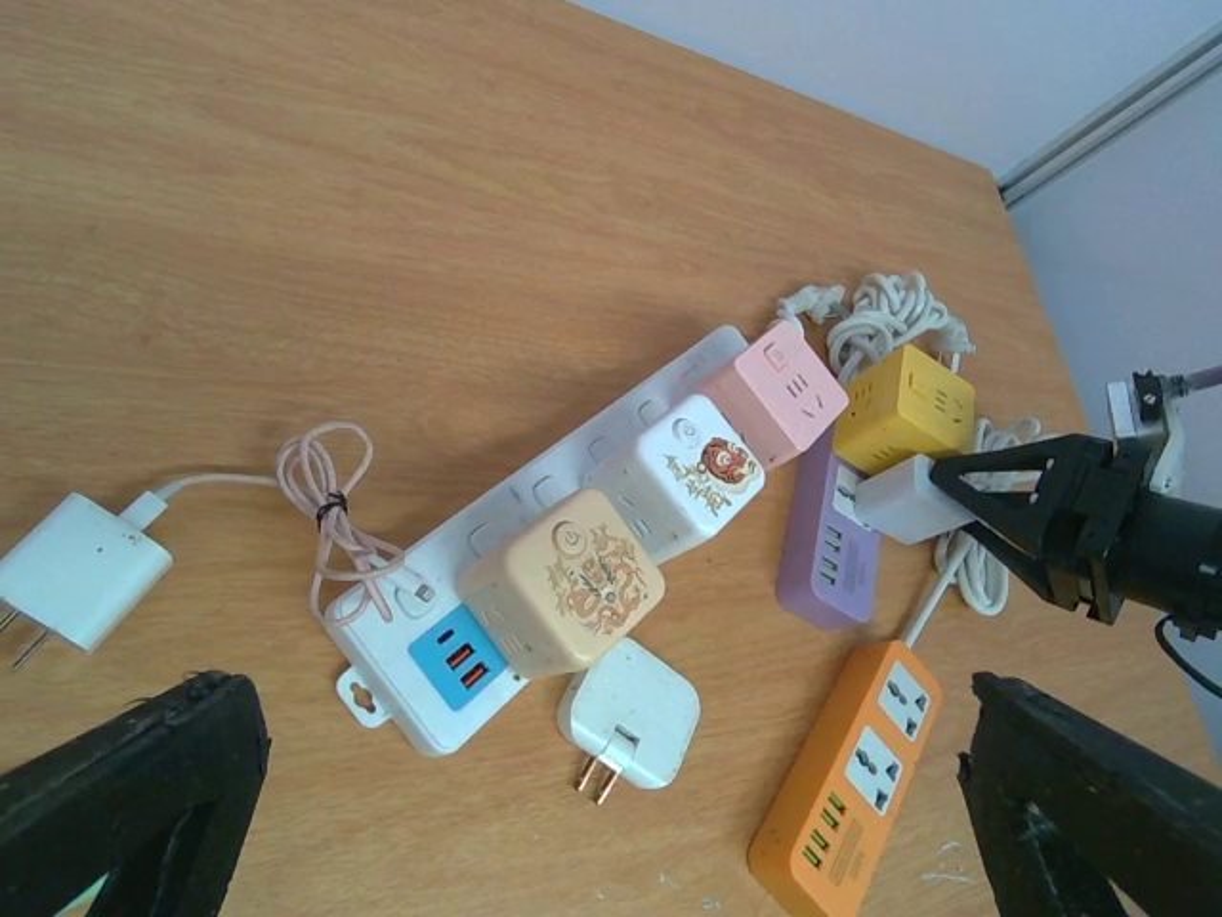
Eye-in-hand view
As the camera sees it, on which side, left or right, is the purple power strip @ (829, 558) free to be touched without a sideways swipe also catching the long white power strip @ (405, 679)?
right

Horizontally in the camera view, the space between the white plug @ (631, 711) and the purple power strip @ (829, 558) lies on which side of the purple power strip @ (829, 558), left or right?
left

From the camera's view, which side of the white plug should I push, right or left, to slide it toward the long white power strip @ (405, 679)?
right

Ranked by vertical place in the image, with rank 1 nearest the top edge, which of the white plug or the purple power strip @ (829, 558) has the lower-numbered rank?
the purple power strip

